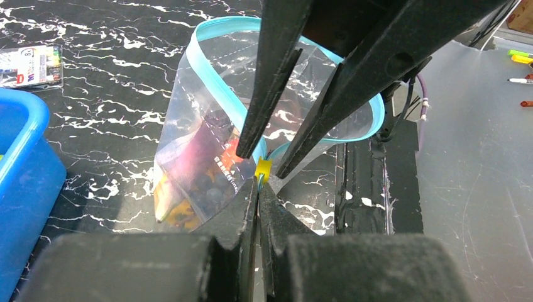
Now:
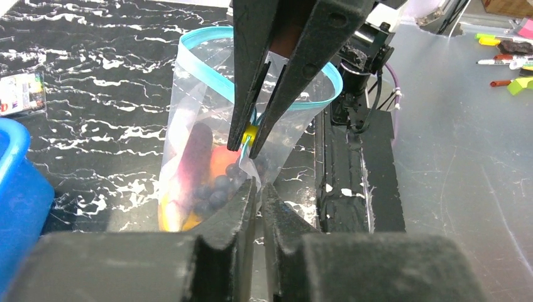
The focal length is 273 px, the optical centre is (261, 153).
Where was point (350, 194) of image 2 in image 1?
[370, 204]
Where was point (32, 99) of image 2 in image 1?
[50, 73]
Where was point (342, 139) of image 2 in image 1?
[365, 146]
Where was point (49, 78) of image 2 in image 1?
[67, 53]
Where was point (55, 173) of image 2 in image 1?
[68, 152]
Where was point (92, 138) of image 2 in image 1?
[108, 120]
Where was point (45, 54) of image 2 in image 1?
[65, 27]
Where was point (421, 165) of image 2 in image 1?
[444, 180]
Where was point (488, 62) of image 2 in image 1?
[519, 80]
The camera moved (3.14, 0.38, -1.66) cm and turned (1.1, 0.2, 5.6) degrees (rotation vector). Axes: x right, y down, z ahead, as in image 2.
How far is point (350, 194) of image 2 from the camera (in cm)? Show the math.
Same point in image 1: (370, 204)
Lens distortion: small
Corrected for the turn = (370, 204) rotated by (-1.1, -0.2, -5.6) degrees = (374, 198)
Shift in x = 374 - 350 = 24 px
Pixels from centre = 374 - 261 = 113 px
Depth = (focal length × move right - pixels from centre × move ahead) / shift = (273 × 3.14 - 113 × (-1.66)) / 24 = (857.22 - (-187.58)) / 24 = 1044.8 / 24 = 43.5 cm
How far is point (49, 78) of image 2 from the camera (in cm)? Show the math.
Same point in image 1: (67, 53)
Lens distortion: small
Corrected for the turn = (67, 53) rotated by (-1.1, -0.2, -5.6) degrees = (58, 78)
Shift in x = 58 - 49 = 9 px, too small to triangulate
Depth by eye ≈ 51.3 cm
